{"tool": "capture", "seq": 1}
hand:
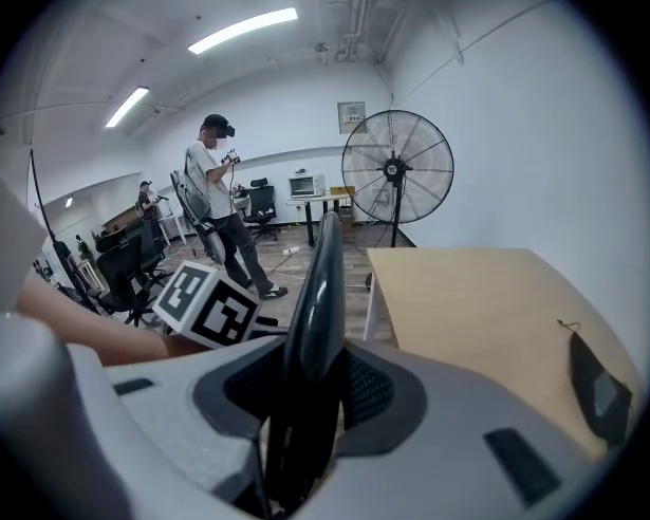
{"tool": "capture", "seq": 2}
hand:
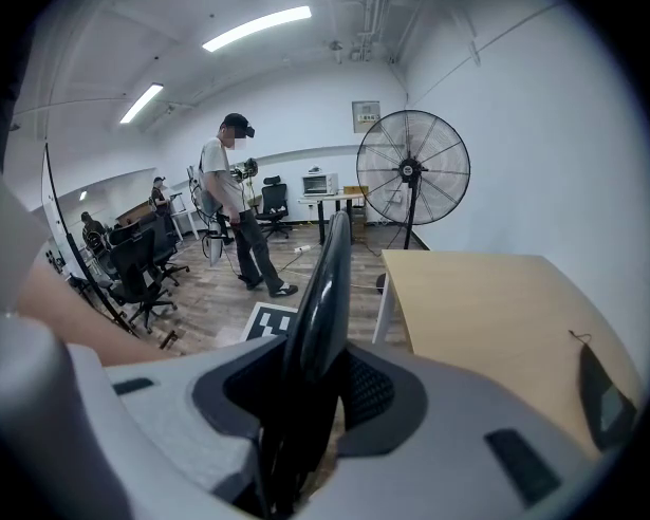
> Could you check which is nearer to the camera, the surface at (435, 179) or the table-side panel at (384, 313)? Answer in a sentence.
I'd say the table-side panel at (384, 313).
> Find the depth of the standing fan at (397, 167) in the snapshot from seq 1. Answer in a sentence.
I'd estimate 0.96 m.
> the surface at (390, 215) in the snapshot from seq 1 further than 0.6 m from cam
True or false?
True
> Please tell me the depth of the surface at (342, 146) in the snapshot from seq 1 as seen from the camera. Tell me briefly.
Around 2.57 m.
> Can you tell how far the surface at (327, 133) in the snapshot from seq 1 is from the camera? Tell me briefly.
About 2.43 m from the camera.
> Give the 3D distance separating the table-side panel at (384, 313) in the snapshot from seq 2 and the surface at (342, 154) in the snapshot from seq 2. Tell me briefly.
2.97 m
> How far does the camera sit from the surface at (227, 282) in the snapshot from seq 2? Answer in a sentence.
The surface at (227, 282) in the snapshot from seq 2 sits about 1.75 m away.
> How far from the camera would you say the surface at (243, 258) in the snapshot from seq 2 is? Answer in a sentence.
It's roughly 1.51 m from the lens.
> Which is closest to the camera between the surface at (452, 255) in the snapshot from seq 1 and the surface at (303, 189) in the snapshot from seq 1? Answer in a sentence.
The nearer one is the surface at (452, 255) in the snapshot from seq 1.
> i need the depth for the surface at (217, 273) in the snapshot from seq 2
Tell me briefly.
Looks like 1.95 m.
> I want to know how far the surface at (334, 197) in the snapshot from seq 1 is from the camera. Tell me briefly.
Approximately 1.88 m.
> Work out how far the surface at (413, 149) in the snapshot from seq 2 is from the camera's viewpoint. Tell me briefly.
Looks like 0.89 m.
